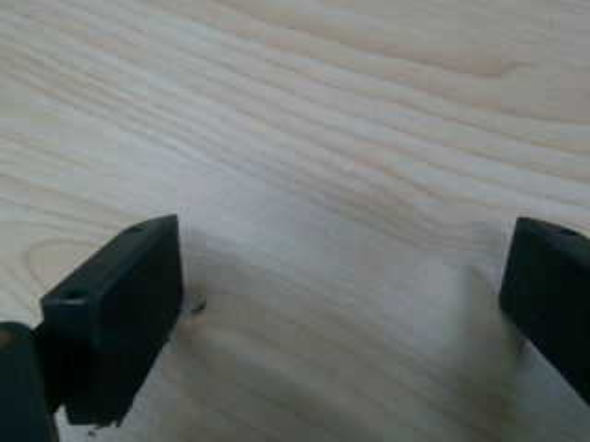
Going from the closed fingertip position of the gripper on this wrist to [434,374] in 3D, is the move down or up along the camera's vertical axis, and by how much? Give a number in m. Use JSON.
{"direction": "down", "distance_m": 0.030}

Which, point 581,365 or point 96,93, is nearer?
point 581,365

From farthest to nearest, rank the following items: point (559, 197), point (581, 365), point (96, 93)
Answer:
point (96, 93) → point (559, 197) → point (581, 365)

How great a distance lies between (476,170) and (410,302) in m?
0.047

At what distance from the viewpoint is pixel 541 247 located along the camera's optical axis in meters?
0.077

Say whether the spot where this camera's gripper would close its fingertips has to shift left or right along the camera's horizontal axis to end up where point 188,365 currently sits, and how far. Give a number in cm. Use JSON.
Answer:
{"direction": "left", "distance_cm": 3.6}

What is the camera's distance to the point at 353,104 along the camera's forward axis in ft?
0.431

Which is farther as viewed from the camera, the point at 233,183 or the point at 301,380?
the point at 233,183

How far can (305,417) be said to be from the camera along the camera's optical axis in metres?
0.091

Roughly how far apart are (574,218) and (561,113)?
39 millimetres

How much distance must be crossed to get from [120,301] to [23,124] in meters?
0.099

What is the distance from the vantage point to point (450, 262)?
10.7cm

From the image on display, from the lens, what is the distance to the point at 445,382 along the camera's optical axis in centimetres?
9.4

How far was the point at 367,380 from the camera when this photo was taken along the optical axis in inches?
3.71

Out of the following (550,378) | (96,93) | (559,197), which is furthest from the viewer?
(96,93)

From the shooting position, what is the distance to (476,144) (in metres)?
0.123

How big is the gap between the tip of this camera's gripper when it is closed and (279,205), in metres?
0.019

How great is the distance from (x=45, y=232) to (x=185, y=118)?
5.3cm

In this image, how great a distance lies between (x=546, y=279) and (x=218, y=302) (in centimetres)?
7.4

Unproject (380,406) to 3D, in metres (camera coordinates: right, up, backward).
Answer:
(0.020, -0.043, -0.092)

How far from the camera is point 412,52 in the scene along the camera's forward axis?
14.1 cm

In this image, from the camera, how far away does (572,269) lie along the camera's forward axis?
7.0cm

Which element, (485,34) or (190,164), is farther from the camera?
(485,34)

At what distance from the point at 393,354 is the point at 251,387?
0.114 ft

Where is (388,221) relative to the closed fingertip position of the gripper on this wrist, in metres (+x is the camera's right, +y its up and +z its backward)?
(0.015, 0.006, 0.000)

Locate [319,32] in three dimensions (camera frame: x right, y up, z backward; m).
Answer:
(0.009, 0.070, -0.147)

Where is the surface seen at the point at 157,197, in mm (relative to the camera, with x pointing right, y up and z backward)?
(-40, 7, -118)
